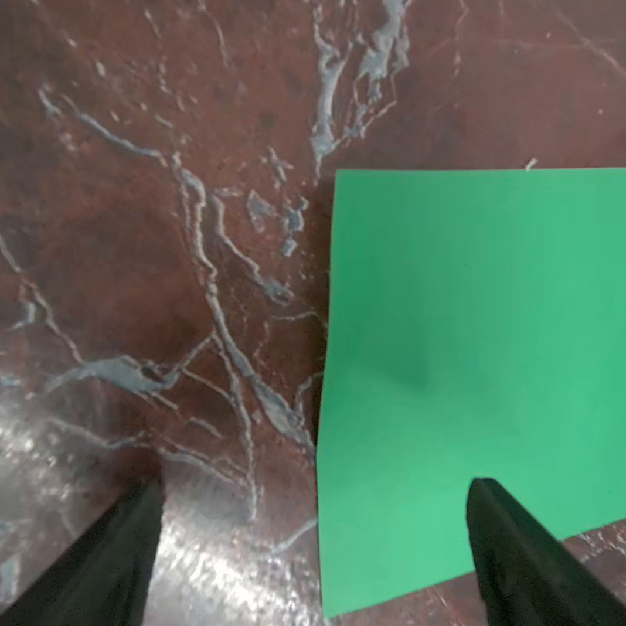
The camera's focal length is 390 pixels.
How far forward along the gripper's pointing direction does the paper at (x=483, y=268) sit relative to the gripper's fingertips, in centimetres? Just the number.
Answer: 4.5
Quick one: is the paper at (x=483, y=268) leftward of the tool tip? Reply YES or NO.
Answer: NO.
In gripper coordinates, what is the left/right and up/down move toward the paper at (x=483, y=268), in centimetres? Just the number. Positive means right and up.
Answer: 5.2, 3.5
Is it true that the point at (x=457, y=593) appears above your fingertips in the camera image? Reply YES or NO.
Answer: NO.
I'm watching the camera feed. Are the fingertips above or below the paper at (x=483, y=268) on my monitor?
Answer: Below.
